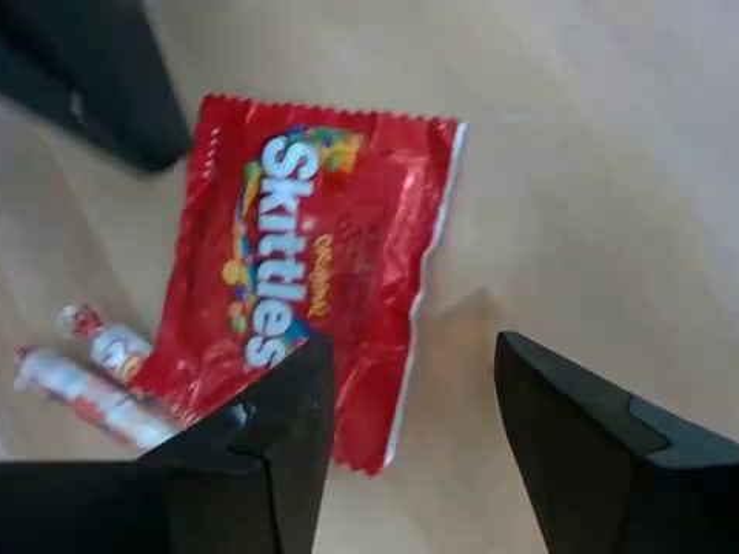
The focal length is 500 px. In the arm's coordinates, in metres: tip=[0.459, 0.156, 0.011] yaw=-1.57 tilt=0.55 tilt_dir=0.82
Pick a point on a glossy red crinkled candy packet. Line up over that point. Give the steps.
Glossy red crinkled candy packet: at (319, 182)
Where the gripper would land: (442, 353)
Error right in the picture: about -0.029 m
Error up in the picture: about 0.041 m
Picture right, in the arm's axes = (cos(yaw), sin(yaw)) = (cos(-1.57), sin(-1.57)) = (0.001, -1.000)
Picture up, in the arm's axes = (-sin(yaw), cos(yaw)) = (1.000, 0.001)
Move = error right * picture right + error up * picture up = -0.029 * (0.001, -1.000) + 0.041 * (1.000, 0.001) = (0.041, 0.029) m
Target = tip + move = (0.459, 0.156) + (0.041, 0.029) = (0.500, 0.185) m
Distance to move = sqrt(0.041^2 + 0.029^2) = 0.050 m
Lined up already (within 0.02 m)? 0.050 >= 0.02, so no
